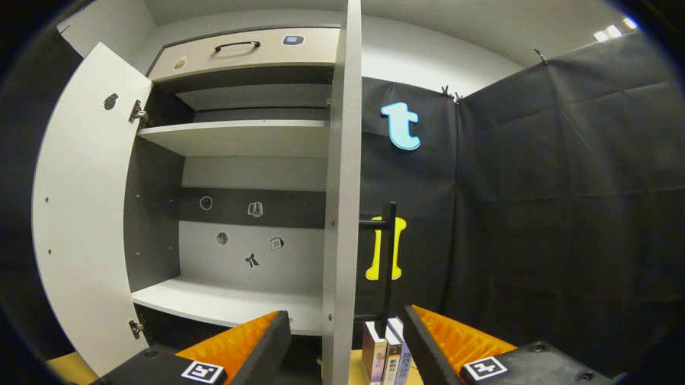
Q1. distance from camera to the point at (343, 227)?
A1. 0.174 m

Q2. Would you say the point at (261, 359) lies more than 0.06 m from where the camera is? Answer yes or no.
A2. Yes

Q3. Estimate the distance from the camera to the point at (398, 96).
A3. 1.232 m

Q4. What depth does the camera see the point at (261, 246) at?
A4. 0.717 m

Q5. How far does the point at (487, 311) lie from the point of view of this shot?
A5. 0.797 m

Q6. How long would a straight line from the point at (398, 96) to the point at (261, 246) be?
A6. 1.092 m

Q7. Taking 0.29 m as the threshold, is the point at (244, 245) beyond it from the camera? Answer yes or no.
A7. Yes

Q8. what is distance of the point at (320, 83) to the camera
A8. 0.575 m

